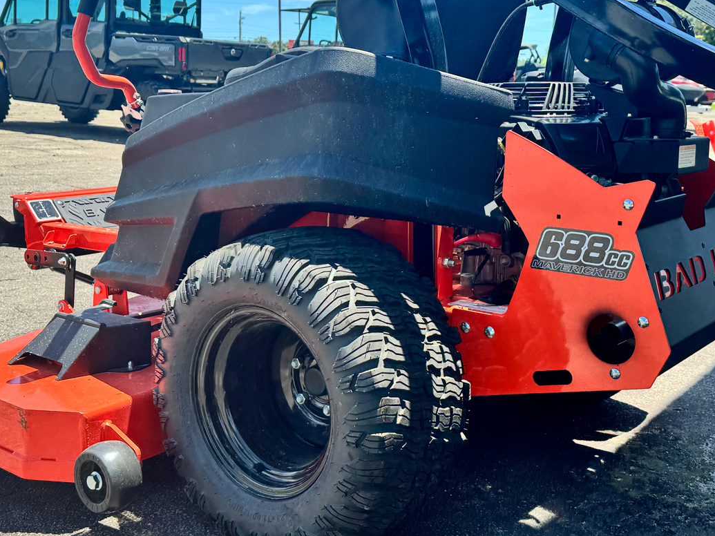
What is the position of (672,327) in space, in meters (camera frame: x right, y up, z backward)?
(0.94, -0.18, -2.72)

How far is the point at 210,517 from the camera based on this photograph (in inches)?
113

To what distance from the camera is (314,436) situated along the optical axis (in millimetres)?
3064

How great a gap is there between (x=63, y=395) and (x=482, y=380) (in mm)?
1369

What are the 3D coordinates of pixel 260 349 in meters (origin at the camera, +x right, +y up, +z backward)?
(-0.32, -0.27, -3.04)

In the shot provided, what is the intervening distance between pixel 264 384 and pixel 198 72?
42.1ft

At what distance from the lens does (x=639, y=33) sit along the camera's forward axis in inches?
100.0

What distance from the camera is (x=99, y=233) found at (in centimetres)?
394

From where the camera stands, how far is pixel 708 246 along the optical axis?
313cm

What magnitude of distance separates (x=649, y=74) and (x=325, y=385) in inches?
58.0

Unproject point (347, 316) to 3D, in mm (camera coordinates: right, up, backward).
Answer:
(-27, -128, -2453)

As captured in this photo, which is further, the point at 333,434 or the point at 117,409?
the point at 117,409

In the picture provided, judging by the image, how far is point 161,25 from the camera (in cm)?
1573

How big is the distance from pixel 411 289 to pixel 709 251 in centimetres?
119

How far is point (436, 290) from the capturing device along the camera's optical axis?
2881 millimetres

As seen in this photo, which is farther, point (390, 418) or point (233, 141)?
point (233, 141)

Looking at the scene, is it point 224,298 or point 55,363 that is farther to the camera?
point 55,363

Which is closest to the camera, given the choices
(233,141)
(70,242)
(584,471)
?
(233,141)

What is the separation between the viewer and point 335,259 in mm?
2565

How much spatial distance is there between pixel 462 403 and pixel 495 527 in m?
0.60

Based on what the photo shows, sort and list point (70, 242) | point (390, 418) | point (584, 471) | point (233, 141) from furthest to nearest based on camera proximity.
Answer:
point (70, 242)
point (584, 471)
point (233, 141)
point (390, 418)

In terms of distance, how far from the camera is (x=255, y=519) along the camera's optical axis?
2.71 metres

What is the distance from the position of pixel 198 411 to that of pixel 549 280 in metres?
1.15
